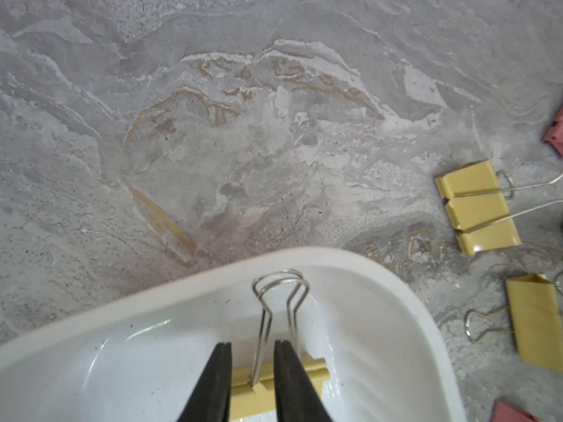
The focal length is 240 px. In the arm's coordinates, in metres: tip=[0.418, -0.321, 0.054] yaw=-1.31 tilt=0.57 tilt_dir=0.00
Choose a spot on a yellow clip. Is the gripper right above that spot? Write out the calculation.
Yellow clip: at (475, 210)
Where the gripper would land: (243, 320)
Gap right in the image ~ 0.143 m
Gap up in the image ~ 0.057 m
Image right, in the arm's axes = (cos(yaw), sin(yaw)) = (cos(-1.31), sin(-1.31)) = (0.258, -0.966)
Image up, in the arm's axes = (-sin(yaw), cos(yaw)) = (0.966, 0.258)
Move = gap right * image right + gap up * image up = 0.143 * (0.258, -0.966) + 0.057 * (0.966, 0.258) = (0.092, -0.123) m
Goal = tip + move = (0.418, -0.321) + (0.092, -0.123) = (0.510, -0.444) m
Distance to move = sqrt(0.092**2 + (-0.123)**2) = 0.154 m
Lined up (within 0.02 m)? 0.154 >= 0.02, so no
